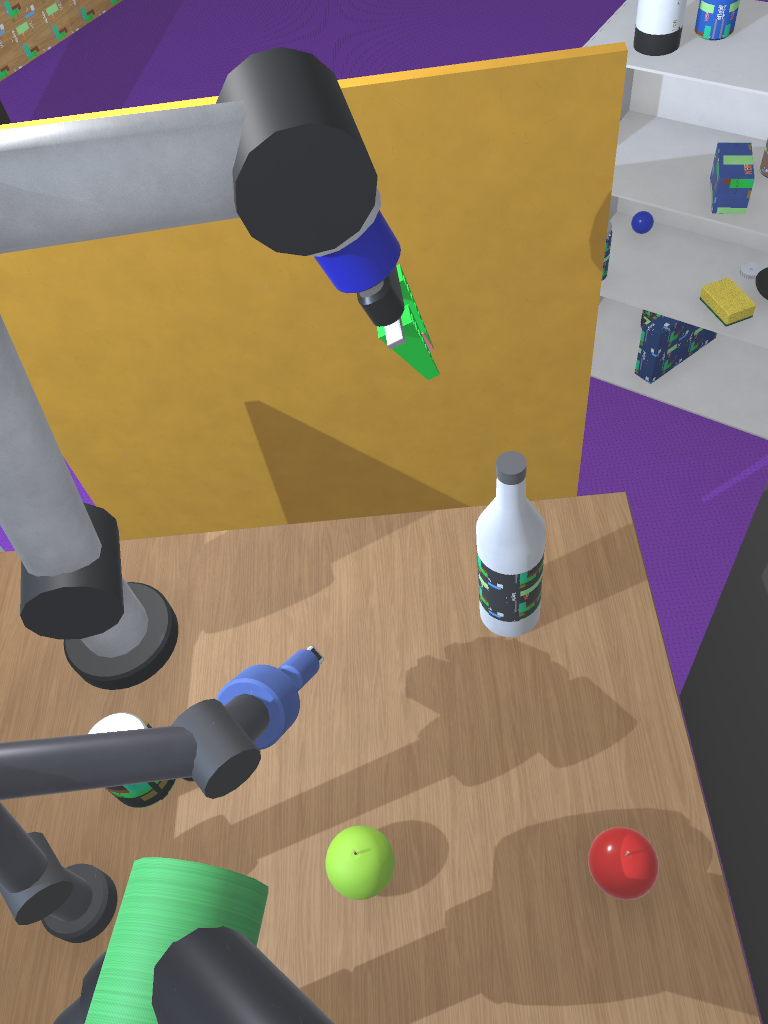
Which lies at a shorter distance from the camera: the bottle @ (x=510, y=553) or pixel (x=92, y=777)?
Pixel (x=92, y=777)

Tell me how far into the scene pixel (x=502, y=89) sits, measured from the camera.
101.8 cm

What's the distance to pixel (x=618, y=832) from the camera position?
86.7 cm

